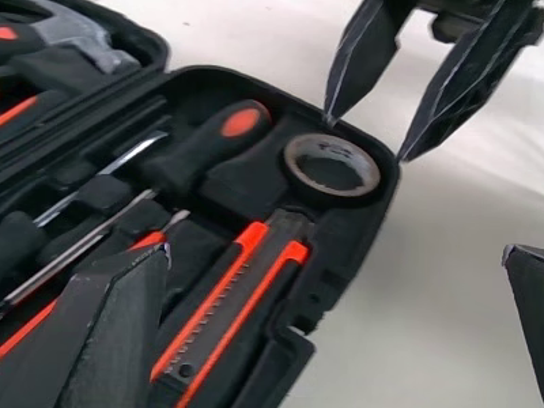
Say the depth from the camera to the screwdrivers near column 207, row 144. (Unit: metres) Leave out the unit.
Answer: 0.260
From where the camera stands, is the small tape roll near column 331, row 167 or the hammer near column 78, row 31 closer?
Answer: small tape roll
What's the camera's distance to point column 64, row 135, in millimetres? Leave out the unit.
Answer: 241
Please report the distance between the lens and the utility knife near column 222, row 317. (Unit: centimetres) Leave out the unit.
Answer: 18.9
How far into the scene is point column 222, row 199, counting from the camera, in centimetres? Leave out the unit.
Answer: 24.0
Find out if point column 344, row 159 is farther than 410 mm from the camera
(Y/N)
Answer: N
